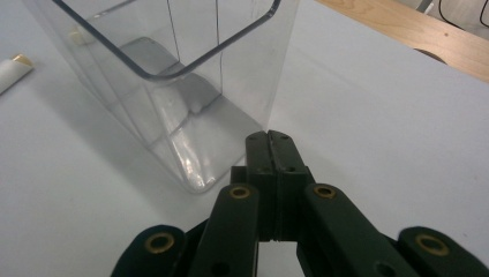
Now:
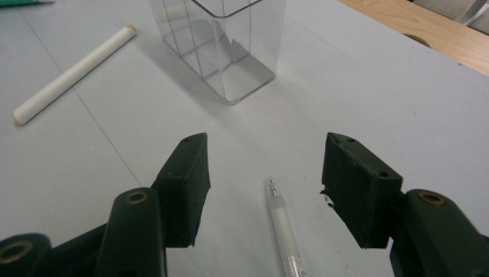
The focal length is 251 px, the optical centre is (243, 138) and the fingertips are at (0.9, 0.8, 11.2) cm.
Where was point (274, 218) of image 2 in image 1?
out of view
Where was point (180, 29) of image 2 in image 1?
[92, 67]
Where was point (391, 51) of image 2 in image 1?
[415, 77]
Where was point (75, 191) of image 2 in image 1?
out of view
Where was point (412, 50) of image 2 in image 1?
[440, 75]
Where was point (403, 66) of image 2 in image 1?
[436, 99]
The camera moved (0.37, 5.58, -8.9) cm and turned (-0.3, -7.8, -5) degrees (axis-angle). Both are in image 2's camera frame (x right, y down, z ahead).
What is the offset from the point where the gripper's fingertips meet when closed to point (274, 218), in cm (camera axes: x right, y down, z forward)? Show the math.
In image 1: out of view, so can't triangulate
Estimated depth ~ 17.2 cm
Right of the camera = (x - centre x) * depth / focal length = (274 - 243) * 17.2 / 251 = 2.1 cm
Down from the camera = (y - centre y) * depth / focal length = (218 - 138) * 17.2 / 251 = 5.5 cm
From the fingertips = (right, down, depth) - fingertips = (2.1, 5.5, 17.2) - (0.9, 0.8, 11.2) = (1.2, 4.7, 6.0) cm
If I closed now, would that point be between the fingertips? no
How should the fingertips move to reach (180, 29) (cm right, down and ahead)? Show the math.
In image 1: (92, 67)
Lens distortion: small
Corrected for the turn = (92, 67) rotated by (0.3, 7.8, 5) degrees = (141, 60)
Shift in x = 141 - 180 = -39 px
Pixels from centre = 141 - 243 = -102 px
Depth = (focal length * move right - pixels from centre * move ahead) / shift = (251 * 0.37 - (-102) * (-8.9)) / (-39) = (92.87 - 907.8) / (-39) = -814.93 / (-39) = 20.9 cm
Right of the camera = (x - centre x) * depth / focal length = (180 - 243) * 20.9 / 251 = -5.2 cm
Down from the camera = (y - centre y) * depth / focal length = (29 - 138) * 20.9 / 251 = -9.1 cm
From the fingertips = (right, down, depth) - fingertips = (-5.2, -9.1, 20.9) - (0.9, 0.8, 11.2) = (-6.1, -9.9, 9.7) cm
If I closed now, would that point be between the fingertips? no
